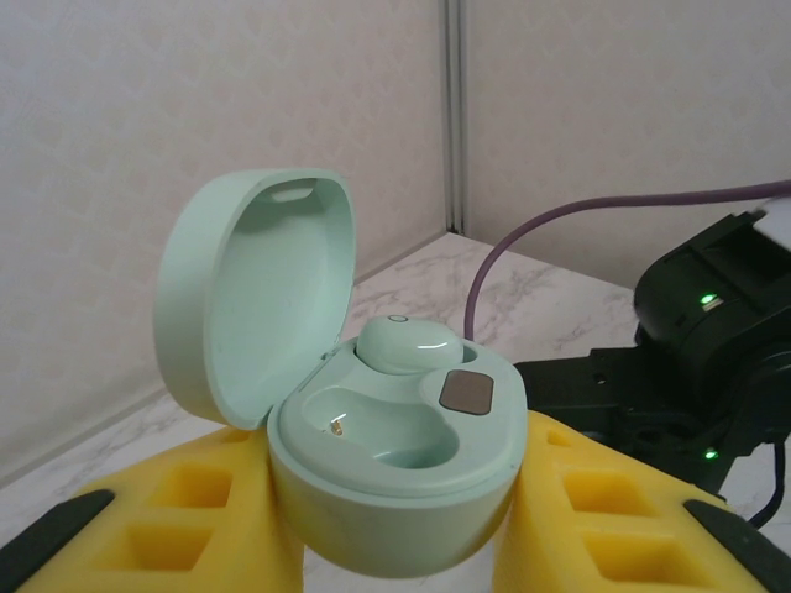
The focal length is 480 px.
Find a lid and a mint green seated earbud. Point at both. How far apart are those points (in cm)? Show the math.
Lid: pixel (255, 290), depth ≈ 8.5 cm
Mint green seated earbud: pixel (401, 345), depth ≈ 9.2 cm
Offset across the image ≈ 2.8 cm
Depth offset = 9.2 - 8.5 = 0.7 cm
Total distance = √(offset across the image² + depth offset²) = √(2.8² + 0.7²) = 2.9 cm
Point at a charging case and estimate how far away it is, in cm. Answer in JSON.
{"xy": [397, 494], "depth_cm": 5.7}
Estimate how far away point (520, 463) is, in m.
0.07
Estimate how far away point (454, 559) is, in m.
0.06
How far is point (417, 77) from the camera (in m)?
0.81
